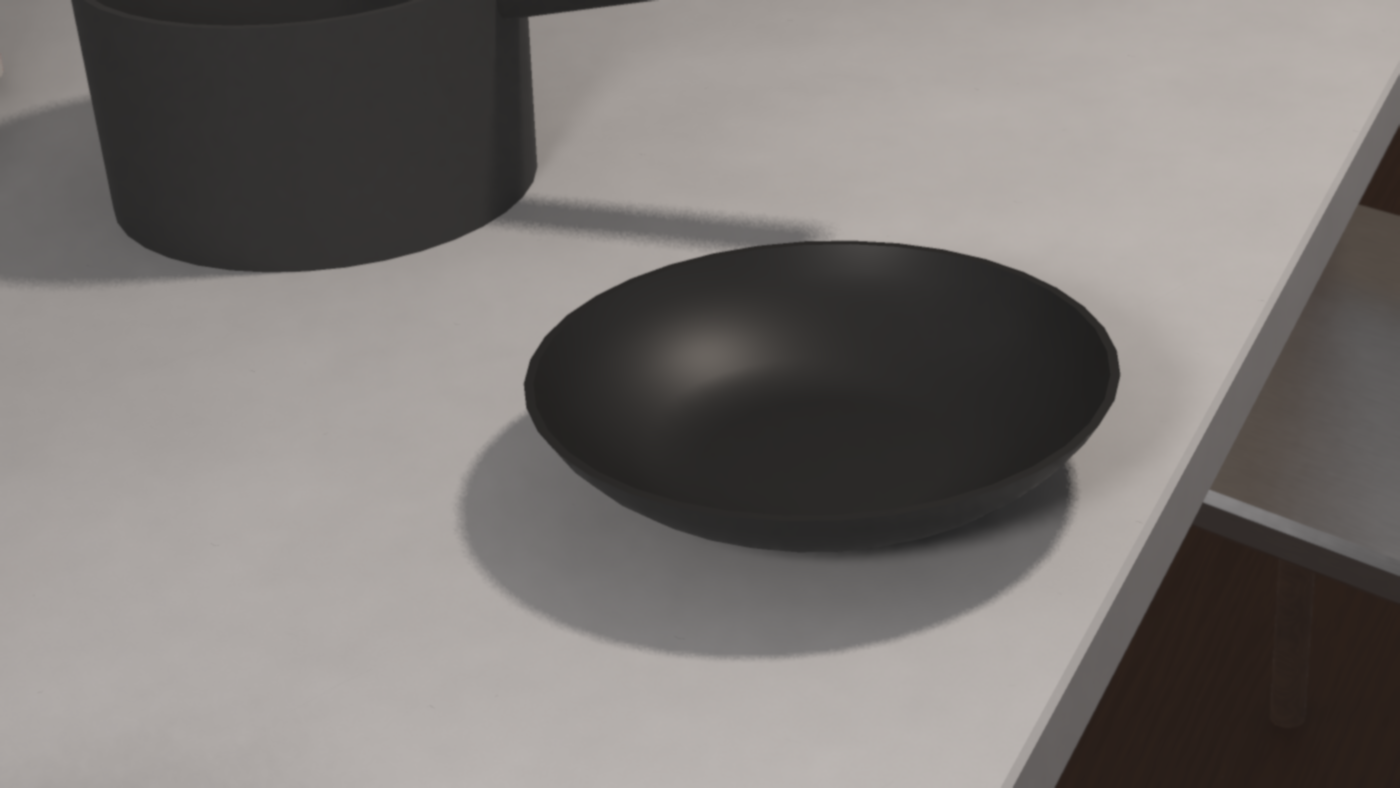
What is the depth value of the point at (x=656, y=74)? Reply in plain English.
Around 112.5 cm.

Which is closer to the camera if you compare the point at (x=674, y=358) and the point at (x=621, y=218)? Reply in plain English.
The point at (x=674, y=358), I think.

Does the bowl @ (x=822, y=392) sit beyond the 50 cm mark from the camera? True or false?
true

Tell me the distance between the bowl @ (x=822, y=392) and the point at (x=538, y=73). Reply in plain English.
Approximately 32.2 cm.

distance from camera to the point at (x=450, y=236)? Reply in plain English.
Estimated at 98.8 cm.

How far apart are the point at (x=674, y=358) and the point at (x=621, y=218) in real space, point to point? Reply in plain English.
Best guess: 14.6 cm.

Please tell me the depth of the point at (x=69, y=53) as seen from the camera. Reply in plain English.
The point at (x=69, y=53) sits about 118.4 cm away.

Not the pixel distance, the real one: how far is the point at (x=69, y=53) from the point at (x=656, y=74)? Reply in plain English.
Estimated: 26.8 cm.

